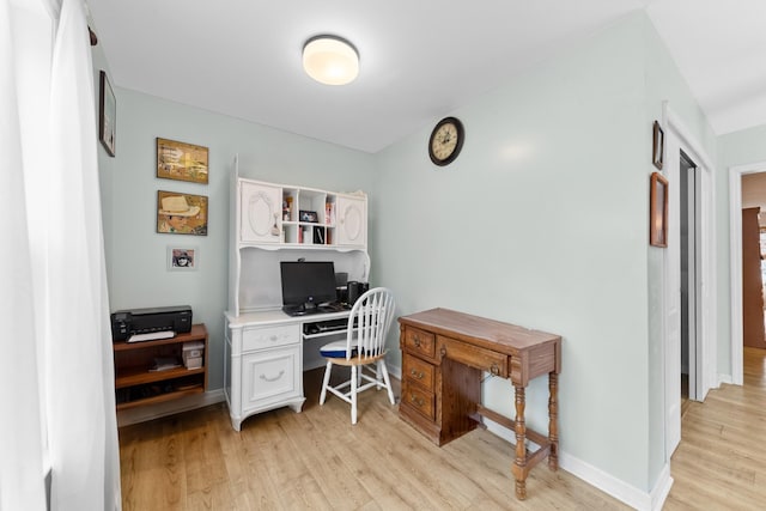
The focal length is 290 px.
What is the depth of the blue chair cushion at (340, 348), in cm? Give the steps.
Edge pixels: (319, 351), (357, 346)
Physical size ~ 31.6 cm
Size in pixels = sqrt((357 - 319)**2 + (351 - 346)**2) = 38 px
Distance = focal length * physical size / size in pixels = 290 * 31.6 / 38 = 241.2 cm
